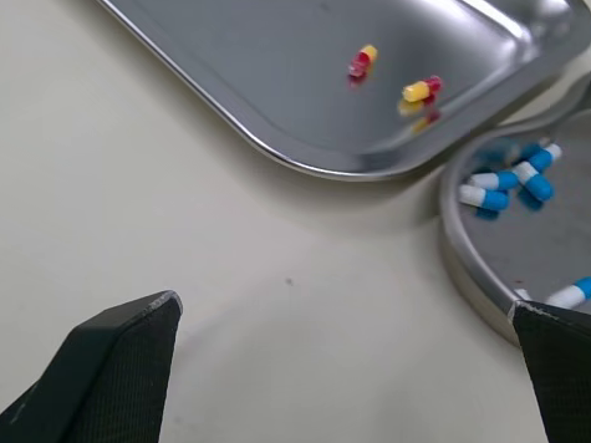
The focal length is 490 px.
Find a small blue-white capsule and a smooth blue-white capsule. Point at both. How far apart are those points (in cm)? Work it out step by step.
Small blue-white capsule: pixel (498, 182), depth ≈ 19.8 cm
Smooth blue-white capsule: pixel (536, 183), depth ≈ 19.9 cm
Offset across the image ≈ 1.7 cm
Depth offset = 19.9 - 19.8 = 0.1 cm
Total distance = √(offset across the image² + depth offset²) = √(1.7² + 0.1²) = 1.7 cm
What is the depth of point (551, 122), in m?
0.20
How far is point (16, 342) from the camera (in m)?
0.15
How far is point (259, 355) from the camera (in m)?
0.16
